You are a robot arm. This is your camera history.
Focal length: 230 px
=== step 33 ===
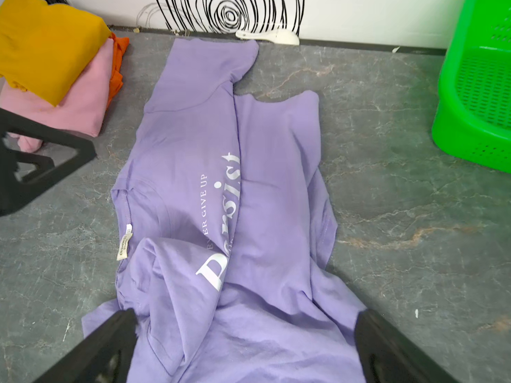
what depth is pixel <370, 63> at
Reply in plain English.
Along the camera's viewing axis, pixel <370, 63> is 41.2 cm out.
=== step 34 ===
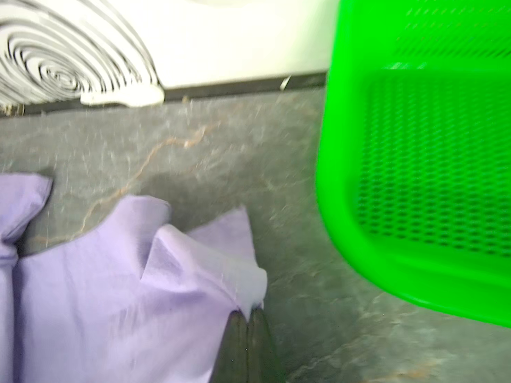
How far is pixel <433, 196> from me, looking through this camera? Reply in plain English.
The camera is separated from pixel <433, 196> by 22.9 cm.
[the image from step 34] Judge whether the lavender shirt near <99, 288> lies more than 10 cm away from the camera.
Yes
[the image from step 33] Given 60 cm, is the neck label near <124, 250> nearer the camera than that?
Yes
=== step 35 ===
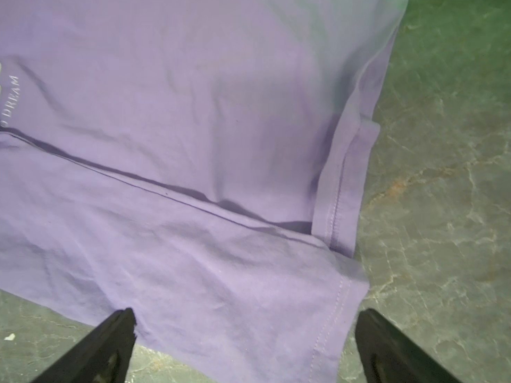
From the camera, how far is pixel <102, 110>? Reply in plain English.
The range from the camera to pixel <102, 110> is 23.4 cm.
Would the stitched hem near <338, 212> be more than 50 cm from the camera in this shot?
No
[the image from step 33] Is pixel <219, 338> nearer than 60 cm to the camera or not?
Yes
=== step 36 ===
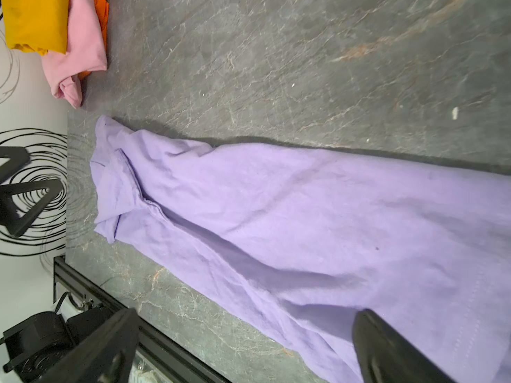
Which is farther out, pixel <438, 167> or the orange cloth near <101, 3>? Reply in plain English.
Of pixel <438, 167> and the orange cloth near <101, 3>, the more distant from the viewpoint is the orange cloth near <101, 3>.
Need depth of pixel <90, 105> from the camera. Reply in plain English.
Measured from the camera, pixel <90, 105> is 51.4 cm away.
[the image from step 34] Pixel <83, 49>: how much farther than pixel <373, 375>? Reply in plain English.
The difference in camera distance, pixel <83, 49> minus pixel <373, 375>, is 8.4 cm.
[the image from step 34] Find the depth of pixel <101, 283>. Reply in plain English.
Pixel <101, 283> appears at a camera distance of 24.8 cm.
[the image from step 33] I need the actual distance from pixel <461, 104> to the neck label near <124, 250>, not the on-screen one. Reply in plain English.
In the real scene, pixel <461, 104> and the neck label near <124, 250> are separated by 46.2 cm, point to point.
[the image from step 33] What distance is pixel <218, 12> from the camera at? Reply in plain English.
The camera is separated from pixel <218, 12> by 47.9 cm.
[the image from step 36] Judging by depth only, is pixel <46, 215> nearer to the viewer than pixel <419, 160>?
No
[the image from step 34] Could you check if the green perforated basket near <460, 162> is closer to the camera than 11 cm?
No
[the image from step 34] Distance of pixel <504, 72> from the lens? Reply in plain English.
The image puts pixel <504, 72> at a depth of 25.0 cm.
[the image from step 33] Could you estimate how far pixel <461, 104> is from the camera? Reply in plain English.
The scene depth at pixel <461, 104> is 26.3 cm.
